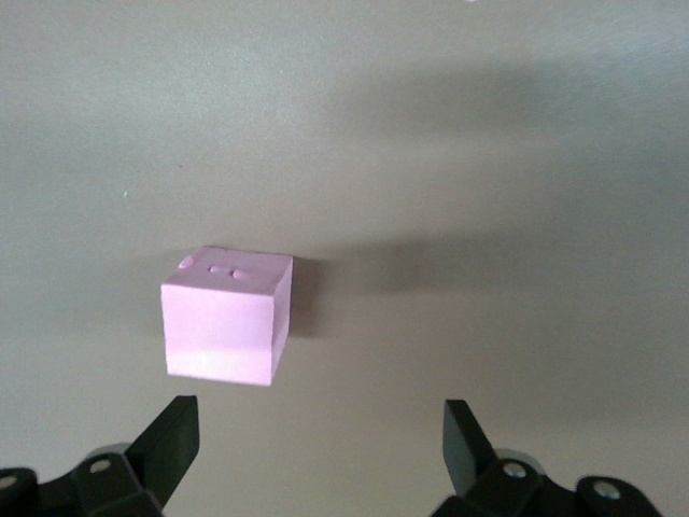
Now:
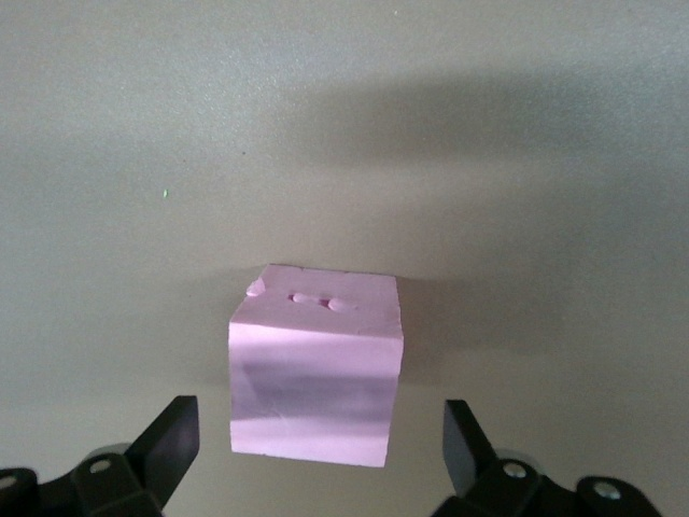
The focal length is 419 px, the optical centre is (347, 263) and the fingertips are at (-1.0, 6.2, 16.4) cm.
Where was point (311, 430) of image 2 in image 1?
[219, 358]
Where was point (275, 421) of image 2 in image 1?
[195, 352]
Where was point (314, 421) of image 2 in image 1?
[221, 351]
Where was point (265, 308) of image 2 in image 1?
[188, 276]
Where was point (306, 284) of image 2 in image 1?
[223, 261]
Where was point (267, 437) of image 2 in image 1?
[191, 364]
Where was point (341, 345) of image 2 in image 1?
[236, 299]
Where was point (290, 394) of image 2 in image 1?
[204, 333]
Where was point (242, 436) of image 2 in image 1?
[174, 364]
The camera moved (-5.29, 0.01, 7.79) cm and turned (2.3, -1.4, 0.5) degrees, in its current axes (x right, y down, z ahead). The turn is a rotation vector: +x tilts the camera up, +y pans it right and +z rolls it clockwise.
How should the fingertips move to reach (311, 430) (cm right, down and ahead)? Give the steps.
Same point in image 1: (219, 358)
Lens distortion: small
Corrected for the turn = (219, 358) rotated by (-2.3, 1.4, -0.5) degrees = (230, 376)
Parallax in x = 230 - 311 = -81 px
Pixels from centre = 230 - 347 = -117 px
Depth = (focal length * move right - pixels from centre * move ahead) / parallax = (419 * (-5.29) - (-117) * 7.79) / (-81) = (-2216.51 - (-911.43)) / (-81) = -1305.08 / (-81) = 16.1 cm
Right of the camera = (x - centre x) * depth / focal length = (311 - 347) * 16.1 / 419 = -1.4 cm
Down from the camera = (y - centre y) * depth / focal length = (430 - 263) * 16.1 / 419 = 6.4 cm
Offset = (right, down, depth) - fingertips = (-1.4, 6.4, 16.1) - (-1.0, 6.2, 16.4) = (-0.4, 0.2, -0.3) cm
If I closed now, would that point be between the fingertips? yes
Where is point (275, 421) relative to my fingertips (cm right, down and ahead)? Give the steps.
Same point in image 1: (195, 352)
Lens distortion: small
Corrected for the turn = (195, 352) rotated by (-2.3, 1.4, -0.5) degrees = (206, 370)
Parallax in x = 206 - 275 = -69 px
Pixels from centre = 206 - 347 = -141 px
Depth = (focal length * move right - pixels from centre * move ahead) / parallax = (419 * (-5.29) - (-141) * 7.79) / (-69) = (-2216.51 - (-1098.39)) / (-69) = -1118.12 / (-69) = 16.2 cm
Right of the camera = (x - centre x) * depth / focal length = (275 - 347) * 16.2 / 419 = -2.8 cm
Down from the camera = (y - centre y) * depth / focal length = (421 - 263) * 16.2 / 419 = 6.1 cm
Offset = (right, down, depth) - fingertips = (-2.8, 6.1, 16.2) - (-1.0, 6.2, 16.4) = (-1.8, -0.1, -0.2) cm
If I closed now, would that point be between the fingertips? yes
